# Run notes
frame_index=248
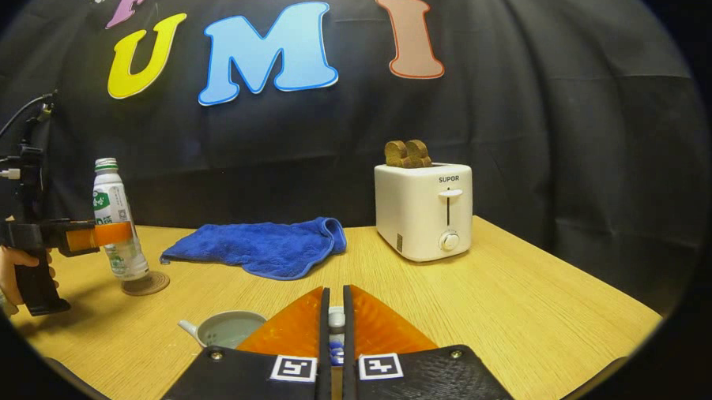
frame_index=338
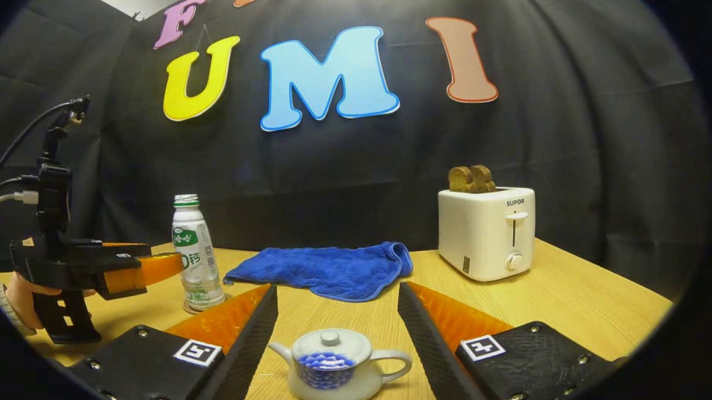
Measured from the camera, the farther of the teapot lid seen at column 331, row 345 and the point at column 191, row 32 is the point at column 191, row 32.
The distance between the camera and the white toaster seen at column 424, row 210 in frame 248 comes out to 14.6 inches.
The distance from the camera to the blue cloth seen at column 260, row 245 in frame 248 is 18.5 inches.
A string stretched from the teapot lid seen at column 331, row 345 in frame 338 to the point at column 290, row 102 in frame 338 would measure 25.3 inches.
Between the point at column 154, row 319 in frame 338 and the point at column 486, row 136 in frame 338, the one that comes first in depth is the point at column 154, row 319 in frame 338.
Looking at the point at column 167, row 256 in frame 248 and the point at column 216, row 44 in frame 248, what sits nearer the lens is the point at column 167, row 256 in frame 248.
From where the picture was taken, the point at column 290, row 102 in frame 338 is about 24.6 inches away.
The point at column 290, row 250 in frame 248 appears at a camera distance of 17.9 inches.
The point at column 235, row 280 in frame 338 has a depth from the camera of 18.5 inches.
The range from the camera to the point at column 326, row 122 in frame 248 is 23.4 inches.
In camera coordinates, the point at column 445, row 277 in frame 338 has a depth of 17.4 inches.
